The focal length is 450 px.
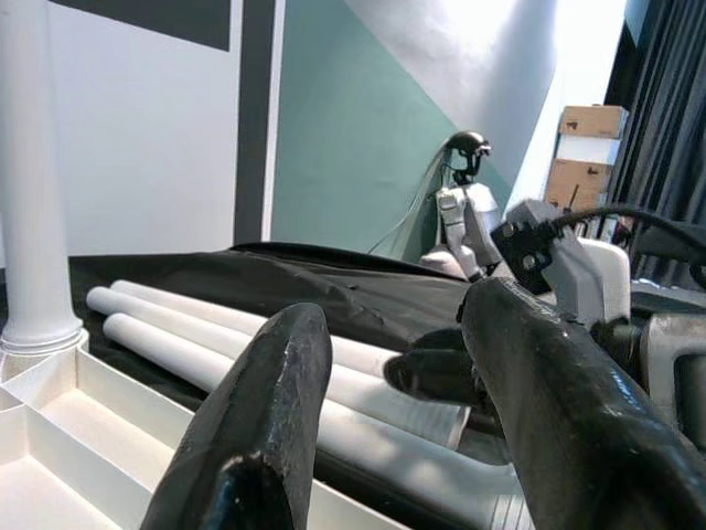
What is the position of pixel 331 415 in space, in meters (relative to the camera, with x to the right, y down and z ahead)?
(-0.016, 0.086, 0.264)

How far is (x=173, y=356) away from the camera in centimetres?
35.9

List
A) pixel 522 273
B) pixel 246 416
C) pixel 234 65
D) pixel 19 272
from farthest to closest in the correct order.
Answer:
pixel 234 65
pixel 19 272
pixel 522 273
pixel 246 416

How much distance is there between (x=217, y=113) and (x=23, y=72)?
0.556 m

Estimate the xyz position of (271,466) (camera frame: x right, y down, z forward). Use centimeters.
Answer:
(-1.1, 2.6, 5.8)

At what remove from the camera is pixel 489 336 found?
91mm

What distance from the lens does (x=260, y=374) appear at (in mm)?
70

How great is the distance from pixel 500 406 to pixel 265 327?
0.157 ft

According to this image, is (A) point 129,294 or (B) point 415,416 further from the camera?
(A) point 129,294

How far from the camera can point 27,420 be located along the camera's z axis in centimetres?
27.5

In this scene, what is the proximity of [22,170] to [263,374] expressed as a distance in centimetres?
33.4

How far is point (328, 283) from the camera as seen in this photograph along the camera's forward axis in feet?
1.920

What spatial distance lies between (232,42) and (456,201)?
3.221ft

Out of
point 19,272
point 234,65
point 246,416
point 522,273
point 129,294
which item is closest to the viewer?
point 246,416

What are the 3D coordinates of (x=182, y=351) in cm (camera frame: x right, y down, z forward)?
(-14.2, 6.6, 35.8)

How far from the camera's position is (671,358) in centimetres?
17.5

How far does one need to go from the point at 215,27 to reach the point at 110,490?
2.603 ft

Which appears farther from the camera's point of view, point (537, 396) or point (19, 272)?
point (19, 272)

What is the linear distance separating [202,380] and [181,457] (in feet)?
0.979

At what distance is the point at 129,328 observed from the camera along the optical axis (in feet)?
1.294

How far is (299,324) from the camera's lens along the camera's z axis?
0.084 m

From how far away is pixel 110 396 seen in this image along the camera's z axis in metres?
0.333
